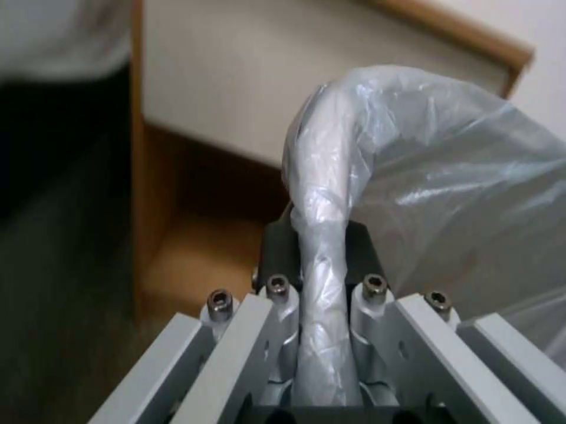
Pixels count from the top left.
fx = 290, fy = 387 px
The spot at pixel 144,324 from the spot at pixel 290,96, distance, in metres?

approx. 0.365 metres

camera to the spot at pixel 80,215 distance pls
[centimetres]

approx. 46.7 centimetres

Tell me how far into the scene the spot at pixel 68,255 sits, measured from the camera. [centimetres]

approx. 45.4 centimetres

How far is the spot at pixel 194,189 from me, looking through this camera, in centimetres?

approx. 59.9 centimetres

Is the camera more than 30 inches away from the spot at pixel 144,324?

no

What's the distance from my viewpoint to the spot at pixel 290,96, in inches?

approx. 11.5 inches

